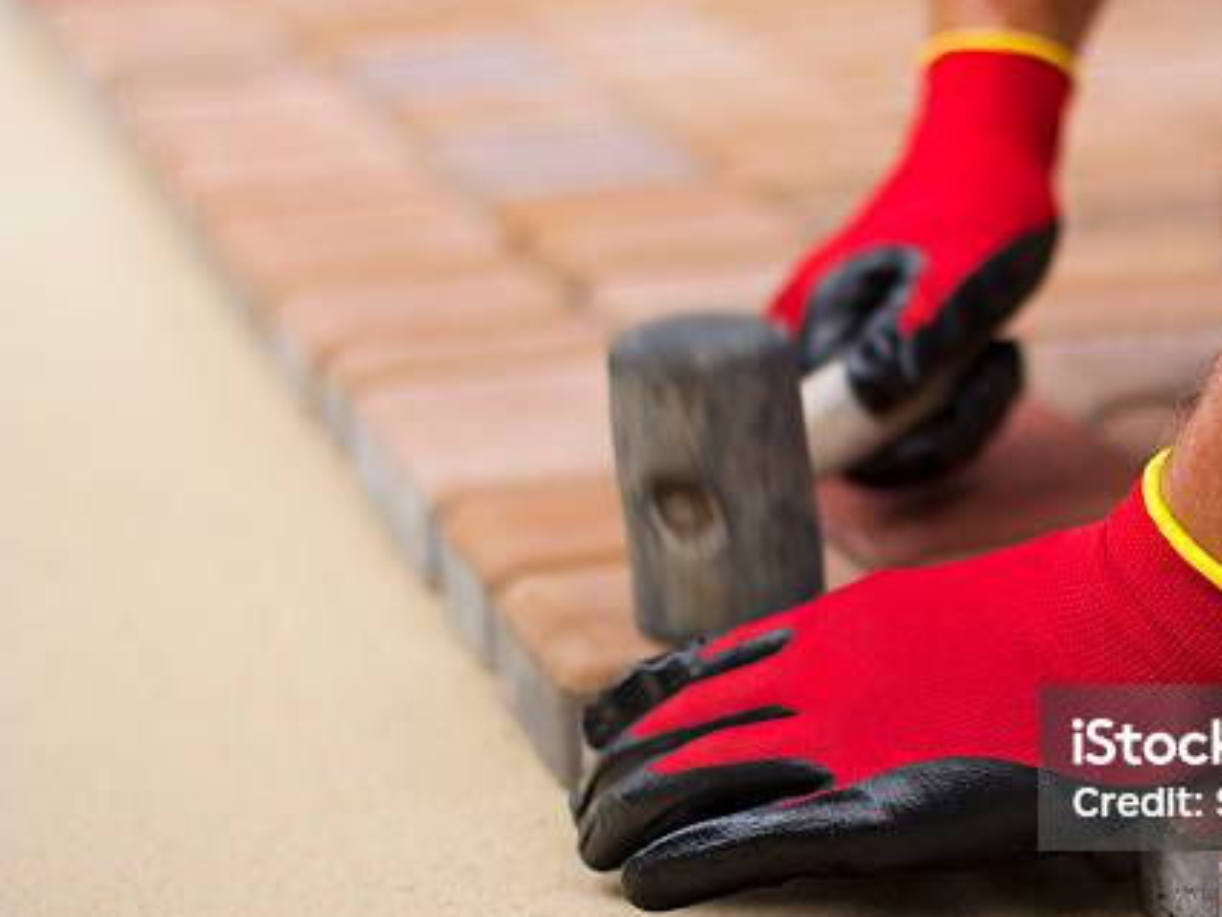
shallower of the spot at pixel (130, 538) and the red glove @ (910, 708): red glove @ (910, 708)
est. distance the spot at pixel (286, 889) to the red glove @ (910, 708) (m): 0.2
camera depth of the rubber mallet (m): 1.2
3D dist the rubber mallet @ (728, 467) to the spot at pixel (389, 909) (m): 0.2
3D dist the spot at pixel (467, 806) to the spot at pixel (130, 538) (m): 0.3
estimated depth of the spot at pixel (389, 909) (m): 1.2
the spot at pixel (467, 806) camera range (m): 1.2
